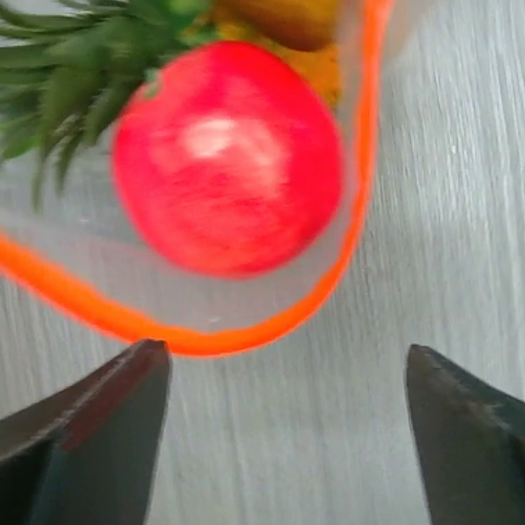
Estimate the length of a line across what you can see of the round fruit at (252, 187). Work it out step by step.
Real size ≈ 6.3 cm
Endpoints: (157, 91), (309, 244)
Apparent size = √((309 − 157)² + (244 − 91)²) = 216 px
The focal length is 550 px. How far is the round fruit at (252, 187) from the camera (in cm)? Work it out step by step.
Distance = focal length × real size / apparent size = 550 × 6.3 / 216 = 16.0 cm
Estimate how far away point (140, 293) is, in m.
0.394
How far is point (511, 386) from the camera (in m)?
0.338
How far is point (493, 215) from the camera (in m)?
0.333
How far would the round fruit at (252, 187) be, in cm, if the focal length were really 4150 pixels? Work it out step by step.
Distance = focal length × real size / apparent size = 4150 × 6.3 / 216 = 121.0 cm
